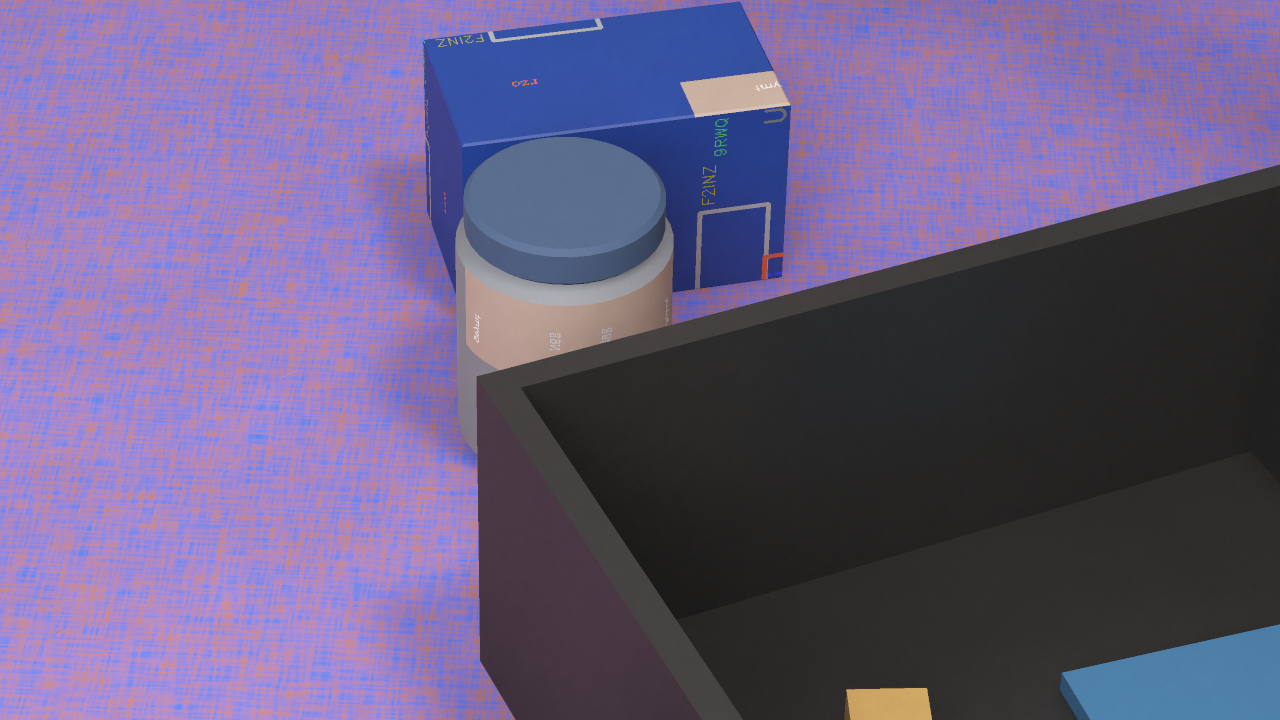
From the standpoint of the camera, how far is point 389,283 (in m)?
1.35

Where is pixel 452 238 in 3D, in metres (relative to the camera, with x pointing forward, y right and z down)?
(1.333, -0.069, -0.045)

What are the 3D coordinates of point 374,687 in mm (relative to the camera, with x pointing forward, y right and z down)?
(1180, -87, 107)

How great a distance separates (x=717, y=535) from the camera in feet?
3.90

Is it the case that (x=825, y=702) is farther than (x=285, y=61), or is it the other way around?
(x=285, y=61)

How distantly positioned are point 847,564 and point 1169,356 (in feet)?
0.43

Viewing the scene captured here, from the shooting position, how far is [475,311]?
122.5cm

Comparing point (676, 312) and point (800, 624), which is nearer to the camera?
point (800, 624)

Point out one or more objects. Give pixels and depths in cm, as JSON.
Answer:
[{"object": "box", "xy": [638, 103], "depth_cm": 130.5}]

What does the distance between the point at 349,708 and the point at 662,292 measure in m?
0.18

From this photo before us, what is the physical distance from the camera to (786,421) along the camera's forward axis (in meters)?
1.17

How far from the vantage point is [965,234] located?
1.38m

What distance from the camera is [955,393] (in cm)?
119.5

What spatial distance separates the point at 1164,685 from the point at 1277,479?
0.12 meters

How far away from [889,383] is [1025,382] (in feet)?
0.18

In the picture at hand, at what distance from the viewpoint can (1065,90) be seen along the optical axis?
1459 millimetres

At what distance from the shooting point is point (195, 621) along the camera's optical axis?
120.3 cm

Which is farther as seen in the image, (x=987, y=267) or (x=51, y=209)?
(x=51, y=209)
